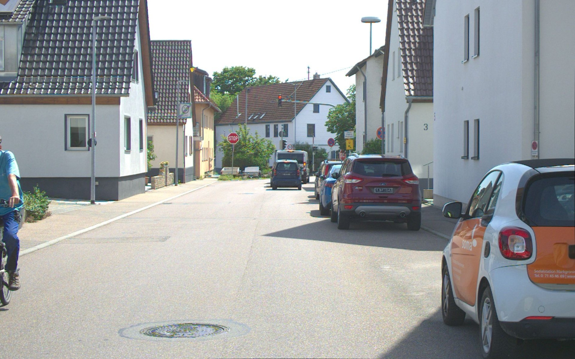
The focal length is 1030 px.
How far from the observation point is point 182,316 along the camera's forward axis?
9863mm

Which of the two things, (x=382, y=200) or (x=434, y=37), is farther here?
(x=434, y=37)

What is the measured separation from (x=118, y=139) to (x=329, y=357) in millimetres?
30930

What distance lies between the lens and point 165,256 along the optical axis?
1615cm

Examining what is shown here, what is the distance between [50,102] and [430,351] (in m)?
31.6

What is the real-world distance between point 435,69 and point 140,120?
12.0 m

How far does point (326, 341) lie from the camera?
8.59m

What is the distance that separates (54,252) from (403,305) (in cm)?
834

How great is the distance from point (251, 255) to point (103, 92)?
19619 millimetres

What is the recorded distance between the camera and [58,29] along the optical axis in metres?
39.8

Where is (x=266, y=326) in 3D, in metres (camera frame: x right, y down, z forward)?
(-0.17, 1.37, 9.36)

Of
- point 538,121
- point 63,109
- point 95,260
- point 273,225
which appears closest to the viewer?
point 95,260

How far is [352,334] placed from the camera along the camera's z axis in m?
9.02

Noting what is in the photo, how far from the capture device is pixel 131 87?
38.1 metres

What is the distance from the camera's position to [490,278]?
7645 mm

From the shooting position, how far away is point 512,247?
7255 mm

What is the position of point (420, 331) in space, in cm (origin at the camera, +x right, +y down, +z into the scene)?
(121, 139, 922)

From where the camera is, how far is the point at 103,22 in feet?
113

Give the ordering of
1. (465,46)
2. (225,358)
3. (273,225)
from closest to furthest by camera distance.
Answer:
(225,358) < (273,225) < (465,46)

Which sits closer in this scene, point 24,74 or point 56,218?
point 56,218

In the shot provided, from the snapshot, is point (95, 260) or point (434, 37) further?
point (434, 37)

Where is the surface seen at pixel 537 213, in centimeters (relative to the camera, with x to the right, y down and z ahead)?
(184, 27, 751)

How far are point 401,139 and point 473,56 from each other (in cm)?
1579
